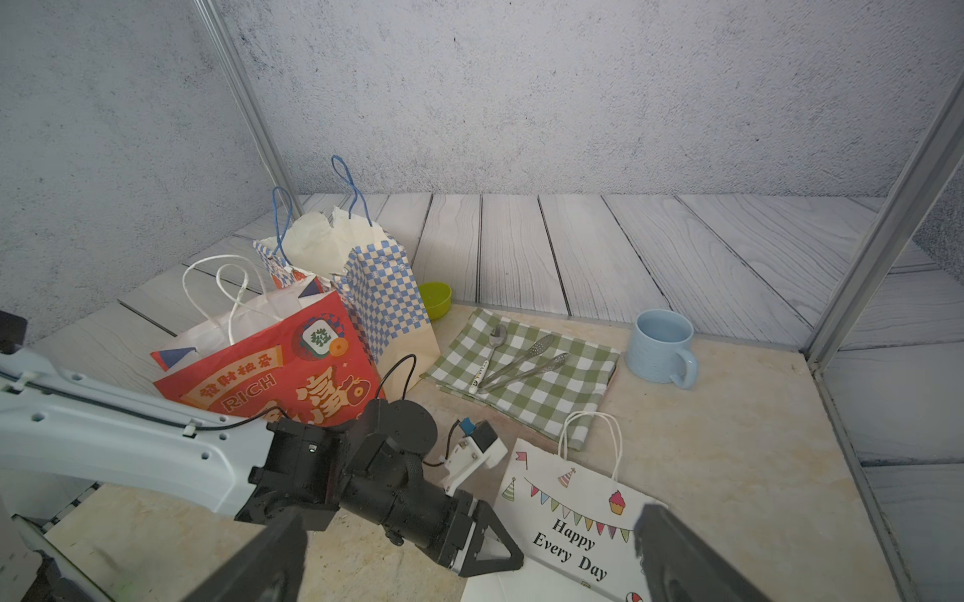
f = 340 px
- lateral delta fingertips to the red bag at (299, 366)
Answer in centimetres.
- My estimate is 23.1 cm left.
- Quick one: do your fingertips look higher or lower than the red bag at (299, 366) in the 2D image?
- The fingertips are lower in the 2D image.
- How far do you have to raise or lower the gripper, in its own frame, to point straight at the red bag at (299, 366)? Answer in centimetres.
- Move the gripper 15.6 cm down.
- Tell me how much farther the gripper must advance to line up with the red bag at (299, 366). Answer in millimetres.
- Estimated 299 mm.
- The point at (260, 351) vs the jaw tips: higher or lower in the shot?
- The point at (260, 351) is higher in the shot.
